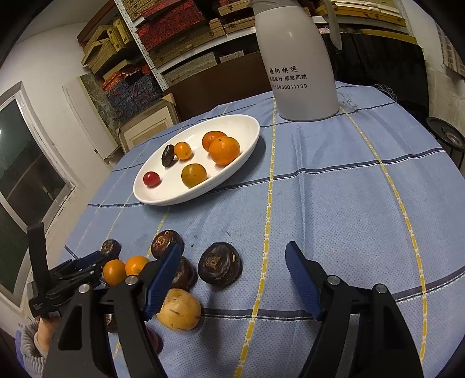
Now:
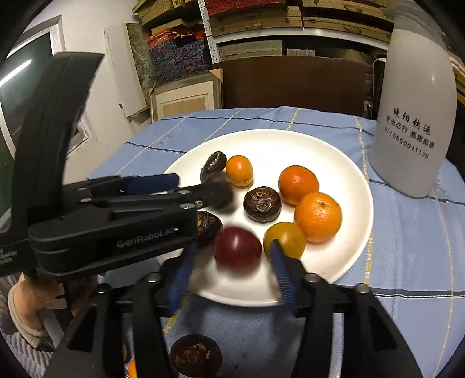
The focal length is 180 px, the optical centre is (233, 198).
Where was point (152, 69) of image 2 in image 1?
[113, 111]
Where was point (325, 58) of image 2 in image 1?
[253, 53]
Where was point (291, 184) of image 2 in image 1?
[207, 141]
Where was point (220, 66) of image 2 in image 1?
[169, 91]
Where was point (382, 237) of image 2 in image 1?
[284, 149]
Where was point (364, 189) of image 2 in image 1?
[256, 126]
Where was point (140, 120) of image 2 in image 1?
[116, 159]
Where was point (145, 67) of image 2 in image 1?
[107, 112]
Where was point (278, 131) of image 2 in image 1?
[206, 121]
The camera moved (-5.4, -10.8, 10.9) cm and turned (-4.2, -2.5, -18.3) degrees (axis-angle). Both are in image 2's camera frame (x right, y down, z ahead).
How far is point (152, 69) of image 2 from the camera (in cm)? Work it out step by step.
Same point in image 1: (113, 111)
Lens distortion: too large to triangulate
Depth ≈ 108.9 cm
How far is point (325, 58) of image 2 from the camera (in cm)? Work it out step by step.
Same point in image 1: (253, 53)
Lens distortion: too large to triangulate
Depth ≈ 60.6 cm
